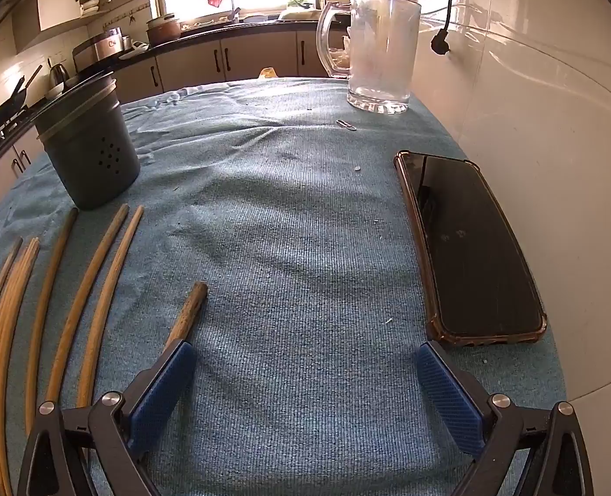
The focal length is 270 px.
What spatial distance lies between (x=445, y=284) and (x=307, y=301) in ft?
0.238

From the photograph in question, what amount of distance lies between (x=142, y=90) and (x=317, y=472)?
1704 mm

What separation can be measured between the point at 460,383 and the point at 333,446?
0.055 m

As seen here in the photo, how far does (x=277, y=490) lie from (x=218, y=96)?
0.431m

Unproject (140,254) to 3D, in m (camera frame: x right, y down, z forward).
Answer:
(-0.105, 0.003, 0.148)

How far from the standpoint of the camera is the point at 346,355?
0.111m

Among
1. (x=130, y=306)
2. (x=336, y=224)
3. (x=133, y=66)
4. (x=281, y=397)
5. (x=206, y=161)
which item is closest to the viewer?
(x=281, y=397)

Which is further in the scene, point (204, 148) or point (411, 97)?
point (411, 97)

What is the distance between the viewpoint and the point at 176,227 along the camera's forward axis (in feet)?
0.526

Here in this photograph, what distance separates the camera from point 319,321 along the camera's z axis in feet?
0.399

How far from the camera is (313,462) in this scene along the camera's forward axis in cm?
7.9

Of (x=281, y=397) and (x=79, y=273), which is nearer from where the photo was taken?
(x=281, y=397)

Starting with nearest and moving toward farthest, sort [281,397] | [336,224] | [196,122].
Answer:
[281,397]
[336,224]
[196,122]

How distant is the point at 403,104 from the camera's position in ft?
0.934

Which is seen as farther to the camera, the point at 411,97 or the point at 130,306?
the point at 411,97

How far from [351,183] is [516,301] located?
0.135 meters

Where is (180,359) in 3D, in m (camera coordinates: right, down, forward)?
(-0.050, 0.044, 0.092)

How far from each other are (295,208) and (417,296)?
9.1cm

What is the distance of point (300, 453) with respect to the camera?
8.2cm

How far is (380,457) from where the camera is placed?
0.079 meters

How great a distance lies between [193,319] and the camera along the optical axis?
0.389 feet

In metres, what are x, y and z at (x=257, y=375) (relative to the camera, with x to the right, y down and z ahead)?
(-0.021, 0.054, 0.104)

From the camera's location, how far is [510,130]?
0.263 meters
